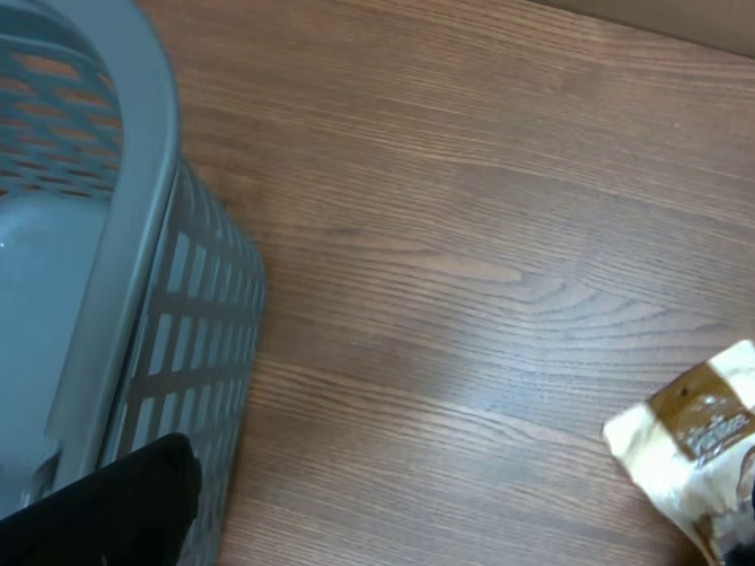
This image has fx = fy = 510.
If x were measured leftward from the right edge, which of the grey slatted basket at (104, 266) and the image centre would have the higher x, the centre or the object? the object
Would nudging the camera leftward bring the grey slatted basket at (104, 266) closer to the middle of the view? yes
